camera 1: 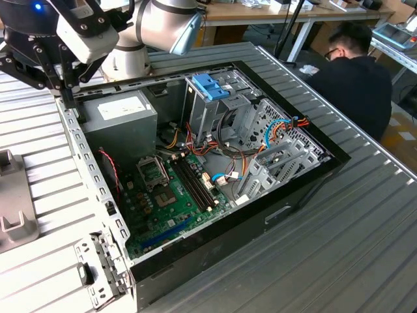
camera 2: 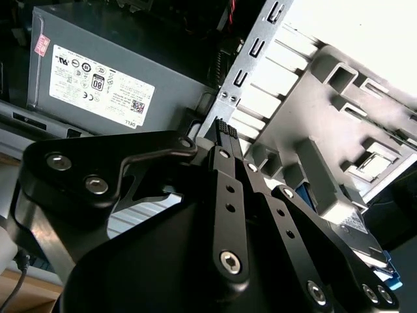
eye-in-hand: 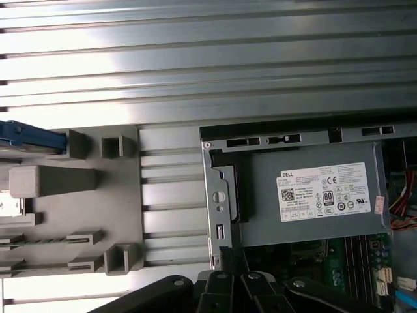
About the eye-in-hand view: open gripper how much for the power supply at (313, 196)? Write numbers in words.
Three inches.

